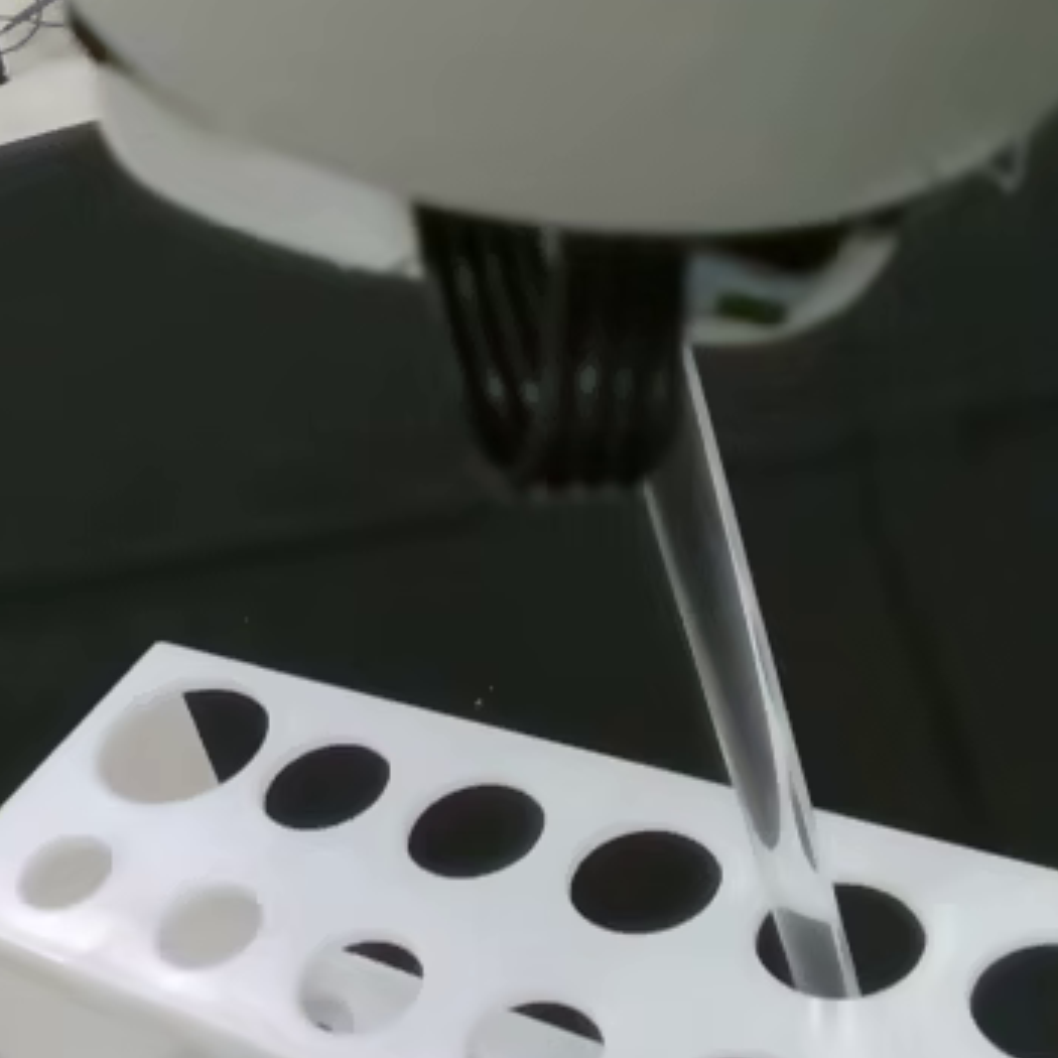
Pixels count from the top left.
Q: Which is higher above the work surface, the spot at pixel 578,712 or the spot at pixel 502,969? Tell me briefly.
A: The one that's higher is the spot at pixel 502,969.
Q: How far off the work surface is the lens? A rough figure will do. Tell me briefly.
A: The lens's height over the work surface is 29 cm.
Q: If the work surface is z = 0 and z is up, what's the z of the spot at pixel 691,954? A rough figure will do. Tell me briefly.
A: Measured up from the work surface, the spot at pixel 691,954 is at 9 cm.
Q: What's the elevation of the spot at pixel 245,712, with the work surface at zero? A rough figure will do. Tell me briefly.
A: The spot at pixel 245,712 is 8 cm above the work surface.
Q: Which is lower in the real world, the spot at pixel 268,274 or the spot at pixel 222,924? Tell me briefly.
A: The one that's lower is the spot at pixel 268,274.
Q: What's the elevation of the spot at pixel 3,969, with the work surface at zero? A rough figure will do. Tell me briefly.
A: Measured up from the work surface, the spot at pixel 3,969 is at 8 cm.
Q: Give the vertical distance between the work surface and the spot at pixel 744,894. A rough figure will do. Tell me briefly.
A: Measured up from the work surface, the spot at pixel 744,894 is at 9 cm.
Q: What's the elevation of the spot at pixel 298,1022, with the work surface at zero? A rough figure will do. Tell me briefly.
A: The spot at pixel 298,1022 is 9 cm above the work surface.
